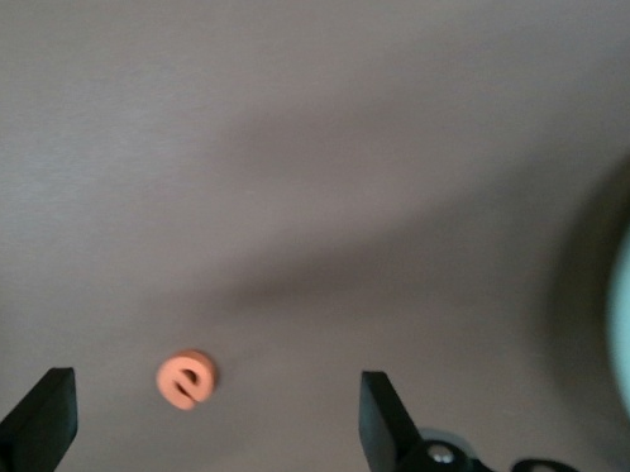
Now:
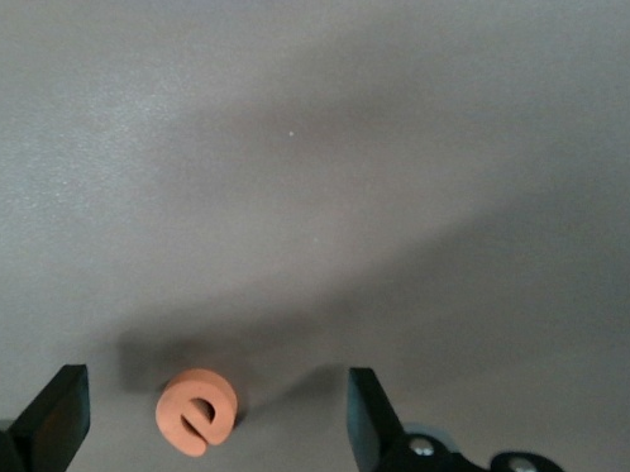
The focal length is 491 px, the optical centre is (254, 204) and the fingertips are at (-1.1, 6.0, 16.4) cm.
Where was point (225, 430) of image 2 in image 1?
[207, 393]
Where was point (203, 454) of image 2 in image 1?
[192, 409]
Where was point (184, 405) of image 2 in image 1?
[176, 374]
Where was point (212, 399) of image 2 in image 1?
[197, 371]
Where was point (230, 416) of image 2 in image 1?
[210, 383]
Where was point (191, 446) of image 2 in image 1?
[183, 403]
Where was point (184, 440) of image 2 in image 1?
[177, 399]
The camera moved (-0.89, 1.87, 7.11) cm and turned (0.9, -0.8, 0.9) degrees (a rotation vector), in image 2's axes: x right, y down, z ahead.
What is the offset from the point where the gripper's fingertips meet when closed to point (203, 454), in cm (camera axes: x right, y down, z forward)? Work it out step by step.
In image 1: (192, 409)
Lens distortion: small
Without the rotation = (192, 409) rotated by (-0.9, 0.8, -0.9) degrees = (202, 419)
Shift in y = 419 − 454 = -35 px
Pixels from centre = 419 − 204 = 215 px
Depth = (focal length × move down − pixels from centre × move ahead) / shift = (491 × 1.87 − 215 × 7.11) / (-35) = (918.17 − 1528.65) / (-35) = -610.48 / (-35) = 17.4 cm
Right of the camera = (x − centre x) × depth / focal length = (203 − 254) × 17.4 / 491 = -1.8 cm
Down from the camera = (y − centre y) × depth / focal length = (454 − 204) × 17.4 / 491 = 8.9 cm
Offset = (right, down, depth) − fingertips = (-1.8, 8.9, 17.4) − (-1.1, 6.0, 16.4) = (-0.7, 2.9, 1.0) cm
Between the fingers? no
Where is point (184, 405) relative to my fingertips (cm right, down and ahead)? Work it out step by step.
In image 1: (176, 374)
Lens distortion: small
Without the rotation = (176, 374) rotated by (-0.9, 0.8, -0.9) degrees = (185, 383)
Shift in y = 383 − 405 = -22 px
Pixels from centre = 383 − 204 = 179 px
Depth = (focal length × move down − pixels from centre × move ahead) / shift = (491 × 1.87 − 179 × 7.11) / (-22) = (918.17 − 1272.69) / (-22) = -354.52 / (-22) = 16.1 cm
Right of the camera = (x − centre x) × depth / focal length = (184 − 254) × 16.1 / 491 = -2.3 cm
Down from the camera = (y − centre y) × depth / focal length = (405 − 204) × 16.1 / 491 = 6.6 cm
Offset = (right, down, depth) − fingertips = (-2.3, 6.6, 16.1) − (-1.1, 6.0, 16.4) = (-1.2, 0.6, -0.3) cm
Between the fingers? yes
